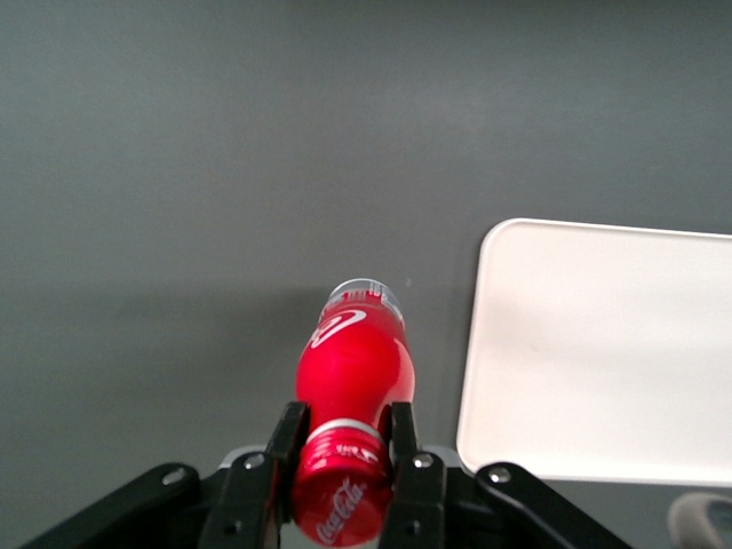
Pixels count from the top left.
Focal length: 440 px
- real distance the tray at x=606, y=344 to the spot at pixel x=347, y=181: 30.9 cm
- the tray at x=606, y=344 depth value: 44.8 cm
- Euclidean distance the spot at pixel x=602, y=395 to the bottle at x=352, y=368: 39.9 cm
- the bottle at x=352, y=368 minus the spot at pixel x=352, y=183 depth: -24.3 cm
